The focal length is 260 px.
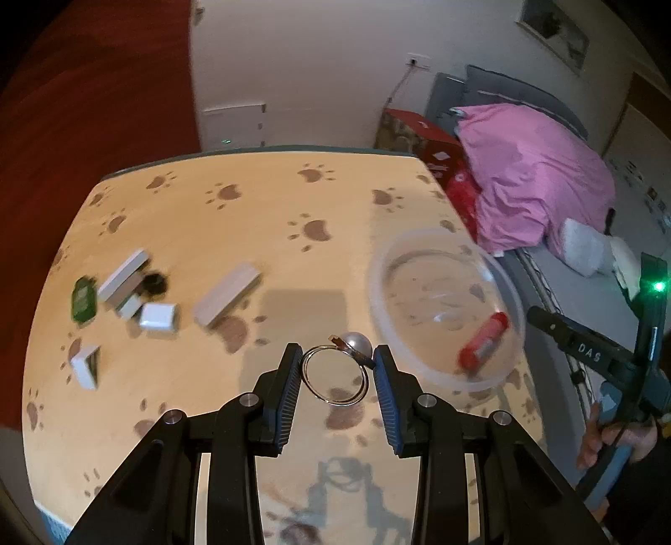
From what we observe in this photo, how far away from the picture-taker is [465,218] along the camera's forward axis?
127.1cm

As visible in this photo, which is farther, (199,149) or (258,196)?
(199,149)

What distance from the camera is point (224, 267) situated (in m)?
0.303

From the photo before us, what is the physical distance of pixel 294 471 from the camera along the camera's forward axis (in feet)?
0.639

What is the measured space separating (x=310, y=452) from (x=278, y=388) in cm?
17.3

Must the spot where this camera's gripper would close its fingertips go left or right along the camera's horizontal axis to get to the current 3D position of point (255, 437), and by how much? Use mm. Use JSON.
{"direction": "left", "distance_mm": 24}

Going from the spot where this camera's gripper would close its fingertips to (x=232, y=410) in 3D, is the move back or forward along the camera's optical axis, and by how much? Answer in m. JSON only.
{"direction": "back", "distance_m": 0.059}

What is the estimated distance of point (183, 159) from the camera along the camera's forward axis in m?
0.423

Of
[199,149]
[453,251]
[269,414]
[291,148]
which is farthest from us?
[199,149]

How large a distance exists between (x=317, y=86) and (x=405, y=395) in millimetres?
1711

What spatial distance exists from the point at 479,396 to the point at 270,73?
172.4cm

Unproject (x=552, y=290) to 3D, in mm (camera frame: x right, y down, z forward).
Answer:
(946, 22, 835)

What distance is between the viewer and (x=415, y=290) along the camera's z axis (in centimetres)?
32.5

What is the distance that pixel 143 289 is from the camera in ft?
0.866

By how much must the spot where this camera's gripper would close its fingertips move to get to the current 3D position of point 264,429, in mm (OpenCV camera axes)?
(-22, 9, -62)

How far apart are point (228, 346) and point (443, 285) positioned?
283 mm

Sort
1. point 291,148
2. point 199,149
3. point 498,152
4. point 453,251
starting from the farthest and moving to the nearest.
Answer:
point 199,149, point 498,152, point 291,148, point 453,251

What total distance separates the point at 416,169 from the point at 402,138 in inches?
38.79

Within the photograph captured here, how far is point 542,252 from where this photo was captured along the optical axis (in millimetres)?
949

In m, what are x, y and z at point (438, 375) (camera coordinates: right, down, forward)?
(0.101, 0.089, 0.232)

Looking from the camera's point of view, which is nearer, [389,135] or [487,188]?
[487,188]

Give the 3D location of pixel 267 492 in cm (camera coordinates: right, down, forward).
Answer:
(-6.4, 19.4, 17.8)

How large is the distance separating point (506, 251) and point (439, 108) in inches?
41.73

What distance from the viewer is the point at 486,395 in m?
0.257

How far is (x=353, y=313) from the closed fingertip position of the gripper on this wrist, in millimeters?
166

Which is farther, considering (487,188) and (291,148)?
(487,188)

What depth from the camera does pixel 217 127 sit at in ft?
4.304
